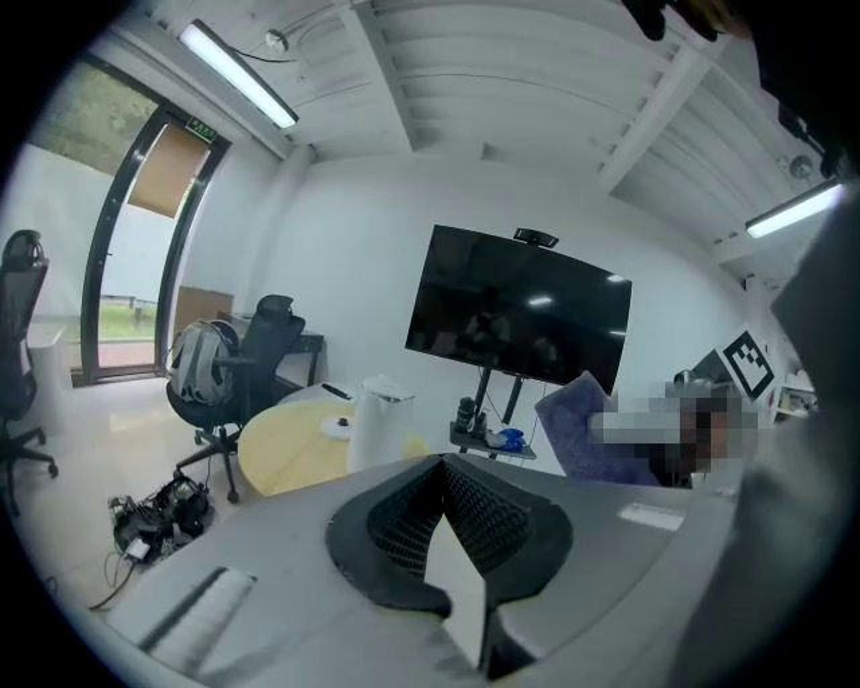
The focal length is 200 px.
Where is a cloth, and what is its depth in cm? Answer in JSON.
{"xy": [585, 438], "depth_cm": 14.5}
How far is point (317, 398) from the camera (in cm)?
124.4
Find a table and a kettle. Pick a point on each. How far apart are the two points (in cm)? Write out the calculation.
Table: at (285, 454), depth ~ 41.0 cm
Kettle: at (379, 422), depth ~ 42.9 cm
Gap in the image plane ~ 27.6 cm
Depth gap = 42.9 - 41.0 = 1.9 cm
Total distance = sqrt(gap in the image plane**2 + depth gap**2) = sqrt(27.6**2 + 1.9**2) = 27.7 cm
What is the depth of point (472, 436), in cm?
100.6
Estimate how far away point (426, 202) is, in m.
1.454
